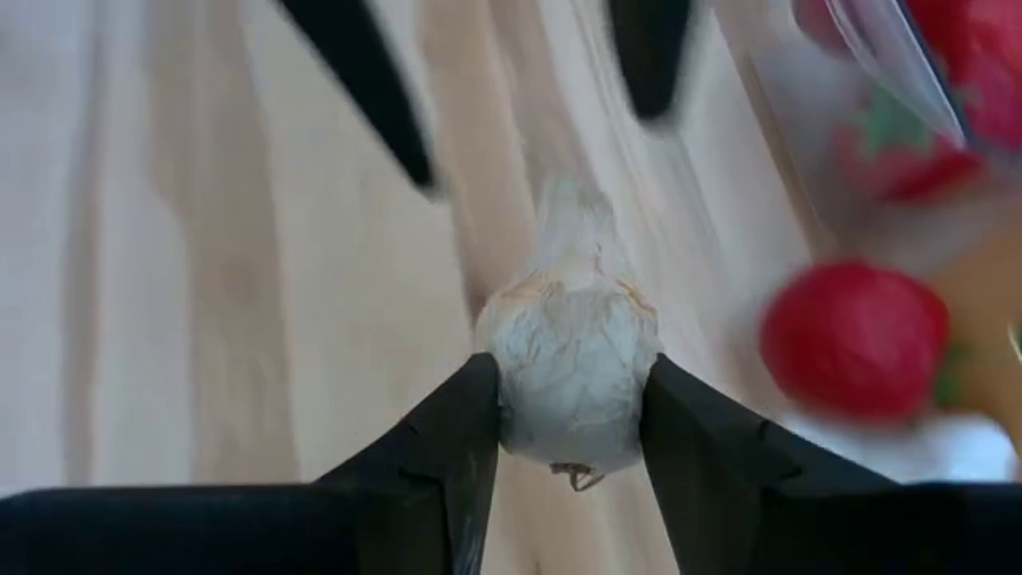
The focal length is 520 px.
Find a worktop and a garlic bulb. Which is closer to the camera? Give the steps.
Worktop: pixel (190, 320), depth ≈ 25.0 cm
Garlic bulb: pixel (570, 371), depth ≈ 9.3 cm
Compare the depths: 9.3 < 25.0
Answer: garlic bulb
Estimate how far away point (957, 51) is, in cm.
21.6
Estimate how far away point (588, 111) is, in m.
0.283
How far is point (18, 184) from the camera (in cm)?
27.2
